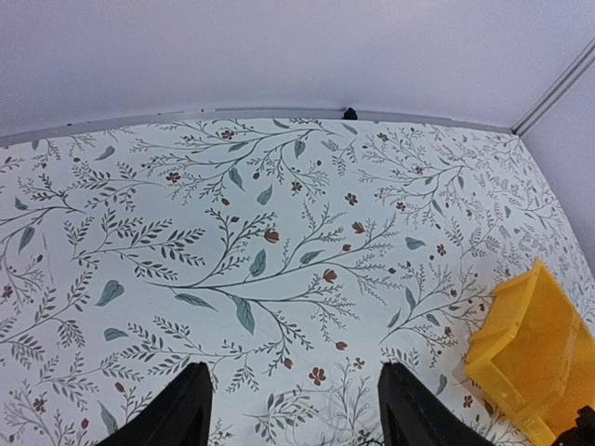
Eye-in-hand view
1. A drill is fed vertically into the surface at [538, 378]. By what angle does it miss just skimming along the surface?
around 0 degrees
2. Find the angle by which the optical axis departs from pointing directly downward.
around 33 degrees
